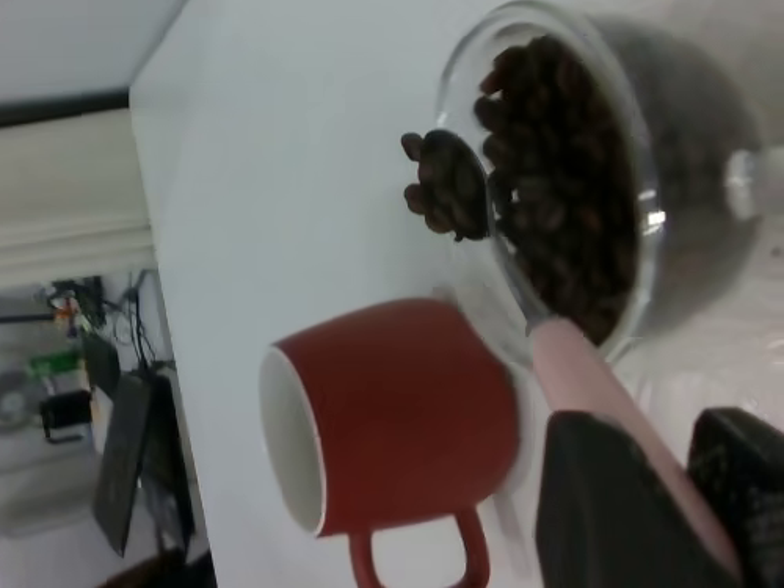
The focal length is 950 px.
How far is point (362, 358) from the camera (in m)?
0.376
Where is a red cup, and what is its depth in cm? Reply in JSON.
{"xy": [392, 427], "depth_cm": 36.4}
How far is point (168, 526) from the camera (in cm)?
156.0
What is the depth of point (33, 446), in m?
3.183
